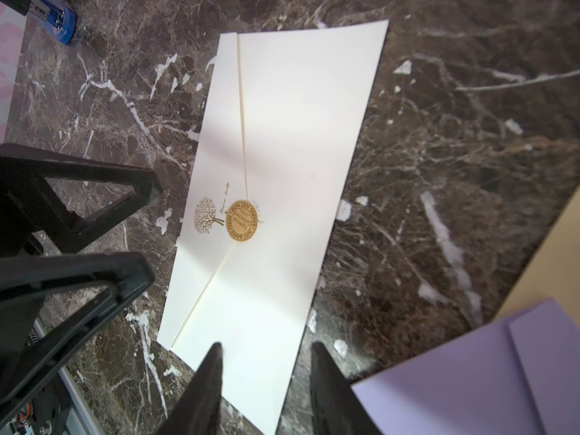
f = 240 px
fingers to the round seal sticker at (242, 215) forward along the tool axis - 8.2 centimetres.
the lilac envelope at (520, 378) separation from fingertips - 9.6 centimetres.
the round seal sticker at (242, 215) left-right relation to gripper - Left.
